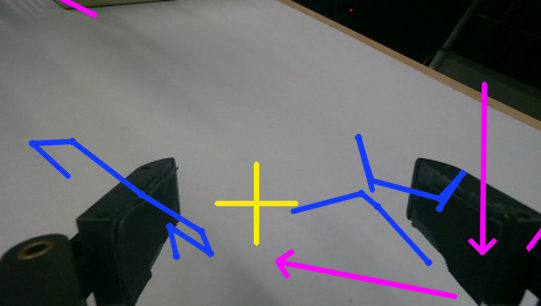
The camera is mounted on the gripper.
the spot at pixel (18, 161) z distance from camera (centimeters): 15.4
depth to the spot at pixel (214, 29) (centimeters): 33.7
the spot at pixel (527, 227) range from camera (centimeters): 5.9
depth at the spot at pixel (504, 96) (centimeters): 140.2
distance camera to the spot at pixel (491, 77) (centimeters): 139.9
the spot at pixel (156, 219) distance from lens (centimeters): 7.8
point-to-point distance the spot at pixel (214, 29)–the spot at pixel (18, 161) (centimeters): 25.1
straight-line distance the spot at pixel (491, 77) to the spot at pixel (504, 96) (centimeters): 11.8
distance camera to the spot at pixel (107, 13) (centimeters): 30.7
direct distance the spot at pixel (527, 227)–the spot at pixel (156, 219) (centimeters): 9.0
